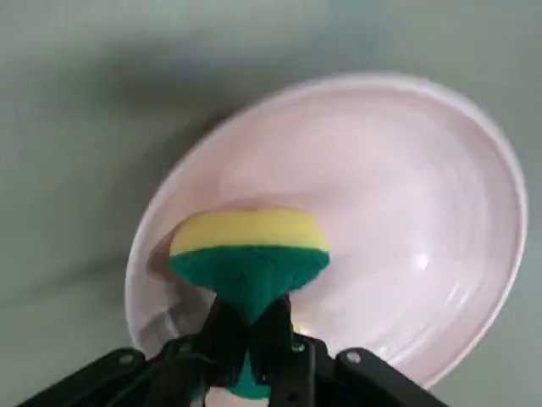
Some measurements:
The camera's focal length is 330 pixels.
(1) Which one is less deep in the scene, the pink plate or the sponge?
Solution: Of the pink plate and the sponge, the one in front from the camera's view is the sponge.
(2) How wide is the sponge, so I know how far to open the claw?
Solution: A gripper closing on the sponge needs an opening of about 6 cm.
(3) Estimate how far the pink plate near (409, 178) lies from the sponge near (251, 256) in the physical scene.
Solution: Taking depth into account, the sponge near (251, 256) and the pink plate near (409, 178) are 9 cm apart.
